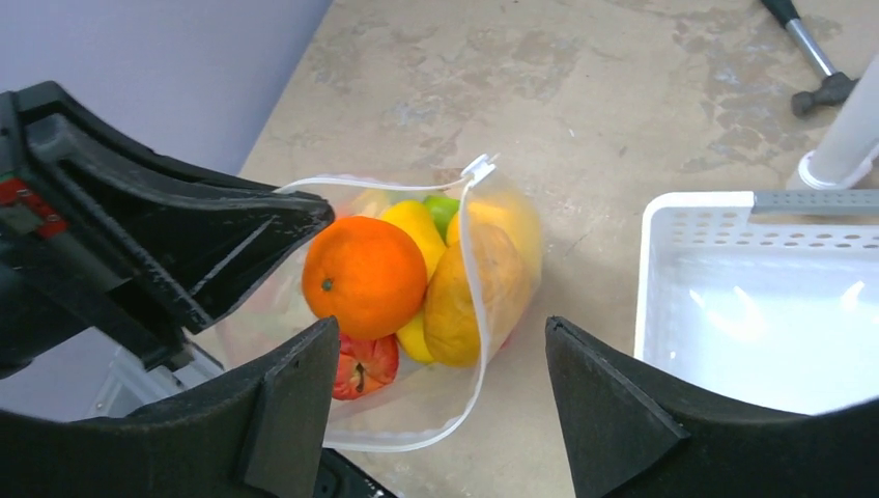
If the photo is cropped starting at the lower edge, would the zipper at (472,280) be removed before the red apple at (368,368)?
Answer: No.
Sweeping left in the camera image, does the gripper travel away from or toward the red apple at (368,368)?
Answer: Toward.
